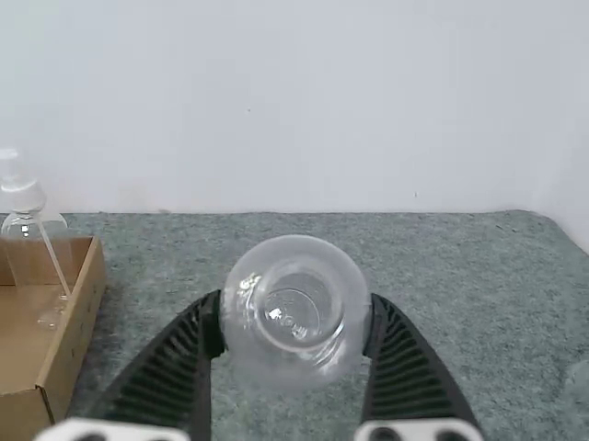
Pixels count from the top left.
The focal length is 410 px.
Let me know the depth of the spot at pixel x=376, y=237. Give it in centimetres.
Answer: approximately 52.7 centimetres
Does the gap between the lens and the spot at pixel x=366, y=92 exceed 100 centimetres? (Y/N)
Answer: N
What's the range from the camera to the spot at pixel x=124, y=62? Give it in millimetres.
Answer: approximately 430 millimetres
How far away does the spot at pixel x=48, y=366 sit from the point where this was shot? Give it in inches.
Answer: approximately 10.5 inches
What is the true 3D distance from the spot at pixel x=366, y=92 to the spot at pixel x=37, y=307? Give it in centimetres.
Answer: approximately 40.1 centimetres
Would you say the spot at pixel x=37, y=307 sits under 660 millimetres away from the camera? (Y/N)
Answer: Y
